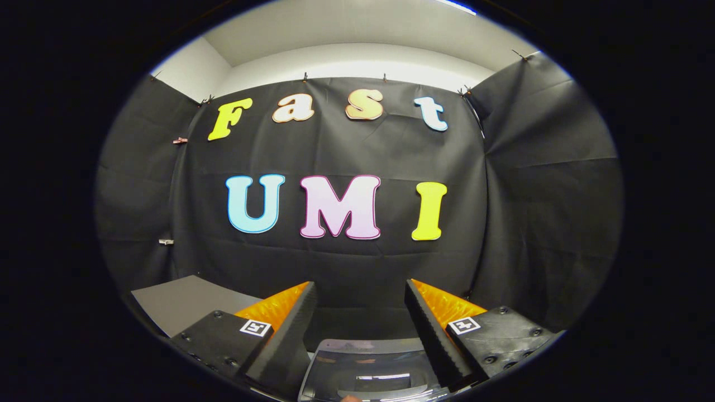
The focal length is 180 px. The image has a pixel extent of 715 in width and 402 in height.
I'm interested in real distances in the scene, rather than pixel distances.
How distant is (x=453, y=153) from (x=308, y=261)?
0.927 meters

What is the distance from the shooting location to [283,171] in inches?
30.60

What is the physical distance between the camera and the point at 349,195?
794mm

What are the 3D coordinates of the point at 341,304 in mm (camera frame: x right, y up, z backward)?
(-97, -525, -768)

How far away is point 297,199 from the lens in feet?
2.562

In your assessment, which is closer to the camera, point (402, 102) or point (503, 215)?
point (503, 215)

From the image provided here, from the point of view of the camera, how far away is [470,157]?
0.810 meters

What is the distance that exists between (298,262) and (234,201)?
464 millimetres

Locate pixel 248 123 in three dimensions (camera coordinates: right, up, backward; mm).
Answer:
(-617, 537, -760)

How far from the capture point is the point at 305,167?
2.576 ft

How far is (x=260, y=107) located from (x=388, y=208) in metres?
0.957

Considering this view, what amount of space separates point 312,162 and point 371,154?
27.2 centimetres

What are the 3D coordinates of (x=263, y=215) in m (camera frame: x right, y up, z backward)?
(-0.450, -0.037, -0.764)

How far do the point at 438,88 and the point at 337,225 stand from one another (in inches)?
43.76

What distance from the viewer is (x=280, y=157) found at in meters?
0.777

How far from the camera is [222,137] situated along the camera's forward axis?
0.745m

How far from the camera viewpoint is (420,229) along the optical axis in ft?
2.629

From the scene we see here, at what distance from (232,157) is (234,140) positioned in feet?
0.382

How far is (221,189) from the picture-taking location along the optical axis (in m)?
0.745

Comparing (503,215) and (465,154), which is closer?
(503,215)
